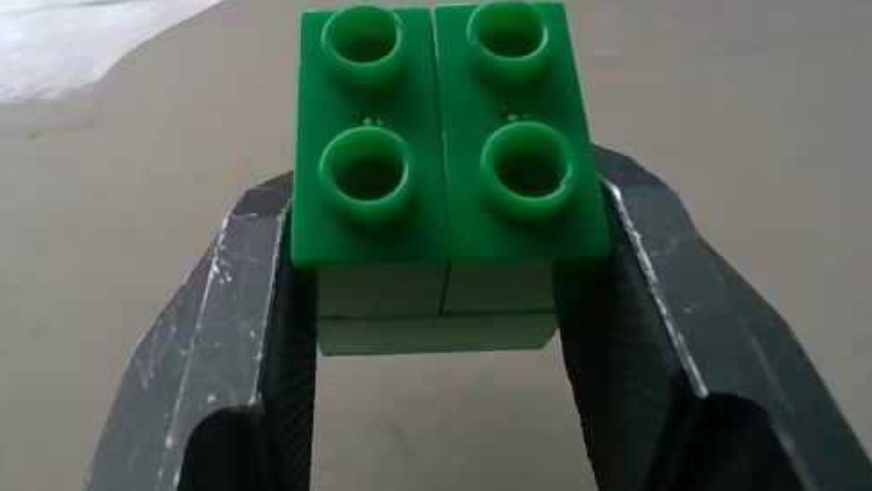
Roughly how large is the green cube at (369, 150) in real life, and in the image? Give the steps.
Real size ≈ 3.5 cm
Opposite edges: (369, 6), (369, 316)
Apparent size = 316 - 6 = 310 px
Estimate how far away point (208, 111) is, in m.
0.147
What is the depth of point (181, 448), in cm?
5.4
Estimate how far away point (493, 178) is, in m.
0.070
